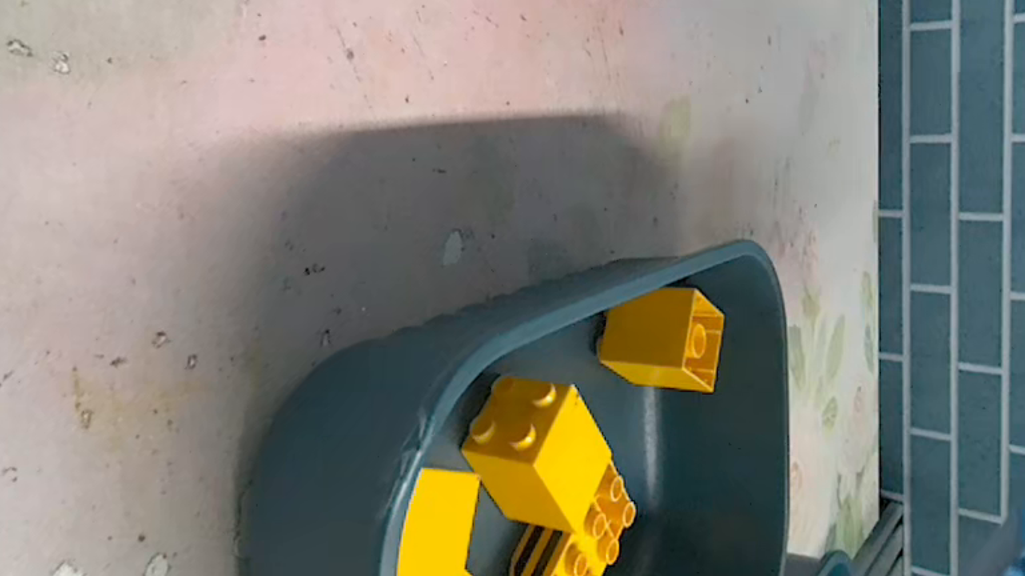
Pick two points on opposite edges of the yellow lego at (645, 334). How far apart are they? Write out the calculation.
Physical span: about 4.8 cm
Endpoints: (604, 331), (719, 341)
Span in pixels = sqrt((719 - 604)^2 + (341 - 331)^2) = 115 px
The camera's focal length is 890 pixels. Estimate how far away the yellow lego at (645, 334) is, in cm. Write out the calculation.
Distance = focal length * physical span / span in pixels = 890 * 4.8 / 115 = 37.1 cm
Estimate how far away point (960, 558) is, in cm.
81.8
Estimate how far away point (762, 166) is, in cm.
54.4
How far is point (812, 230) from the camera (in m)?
0.634
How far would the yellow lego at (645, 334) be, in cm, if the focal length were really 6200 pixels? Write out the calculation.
Distance = focal length * physical span / span in pixels = 6200 * 4.8 / 115 = 258.8 cm
